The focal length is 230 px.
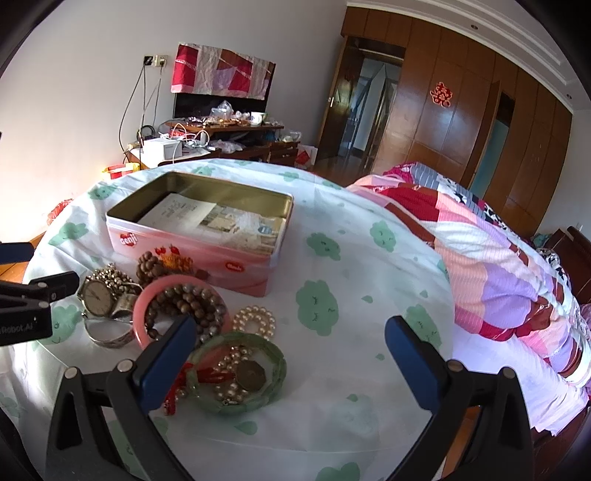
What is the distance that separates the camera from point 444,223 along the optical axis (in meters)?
0.608

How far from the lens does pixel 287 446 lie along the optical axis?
101mm

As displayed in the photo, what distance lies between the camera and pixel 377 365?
0.163 m

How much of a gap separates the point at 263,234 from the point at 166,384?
24.0 centimetres

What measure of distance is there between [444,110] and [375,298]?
3063 millimetres

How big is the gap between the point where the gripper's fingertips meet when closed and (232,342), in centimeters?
5.2

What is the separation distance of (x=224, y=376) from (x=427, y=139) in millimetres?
3155

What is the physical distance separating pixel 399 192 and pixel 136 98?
158.7 centimetres

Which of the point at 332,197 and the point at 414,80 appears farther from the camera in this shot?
the point at 414,80

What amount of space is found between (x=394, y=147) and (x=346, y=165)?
1144 millimetres

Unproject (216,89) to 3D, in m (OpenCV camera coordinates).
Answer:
(-0.515, -1.158, 1.249)

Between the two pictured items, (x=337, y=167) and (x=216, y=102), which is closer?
(x=216, y=102)

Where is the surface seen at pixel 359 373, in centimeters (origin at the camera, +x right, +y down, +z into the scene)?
(5.7, 9.6, 15.6)

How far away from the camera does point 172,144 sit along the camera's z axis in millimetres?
966

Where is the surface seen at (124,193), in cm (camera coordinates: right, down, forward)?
(-27.1, -9.7, 29.4)

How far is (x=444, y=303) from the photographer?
24.4 centimetres

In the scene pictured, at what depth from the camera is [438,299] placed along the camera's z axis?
247mm

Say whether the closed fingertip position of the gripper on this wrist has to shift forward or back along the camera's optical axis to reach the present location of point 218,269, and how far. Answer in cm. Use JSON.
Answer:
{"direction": "forward", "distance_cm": 7.0}

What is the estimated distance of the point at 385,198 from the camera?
0.605 meters

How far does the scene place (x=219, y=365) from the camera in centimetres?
14.1

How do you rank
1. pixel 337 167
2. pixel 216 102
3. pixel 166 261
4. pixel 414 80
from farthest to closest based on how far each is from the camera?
pixel 337 167, pixel 414 80, pixel 216 102, pixel 166 261

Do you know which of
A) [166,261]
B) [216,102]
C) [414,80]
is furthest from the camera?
[414,80]

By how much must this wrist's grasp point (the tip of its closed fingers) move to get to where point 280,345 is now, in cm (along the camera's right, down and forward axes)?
(-0.8, 3.9, 4.4)

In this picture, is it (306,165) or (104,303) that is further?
(306,165)

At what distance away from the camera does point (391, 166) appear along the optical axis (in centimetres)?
269.2

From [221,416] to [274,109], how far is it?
8.095 ft

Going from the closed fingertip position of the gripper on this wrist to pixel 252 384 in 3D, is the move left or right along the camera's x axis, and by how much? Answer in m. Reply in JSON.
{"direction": "left", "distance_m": 0.026}
